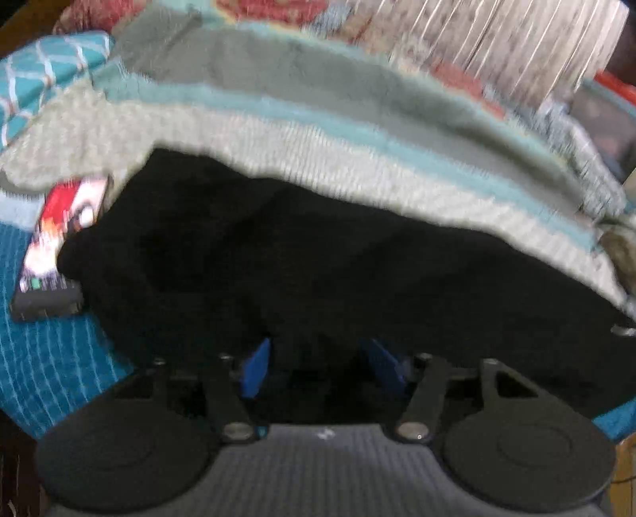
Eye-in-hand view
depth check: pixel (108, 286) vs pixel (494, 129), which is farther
pixel (494, 129)
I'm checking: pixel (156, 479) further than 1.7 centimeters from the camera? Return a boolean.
true
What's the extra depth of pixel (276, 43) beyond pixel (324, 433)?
43.7 centimeters
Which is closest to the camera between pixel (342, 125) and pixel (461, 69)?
pixel (342, 125)
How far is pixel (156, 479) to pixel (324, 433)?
3.8 centimeters
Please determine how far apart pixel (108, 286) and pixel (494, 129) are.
75.9 centimeters
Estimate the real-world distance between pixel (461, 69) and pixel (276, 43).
79.1 centimeters
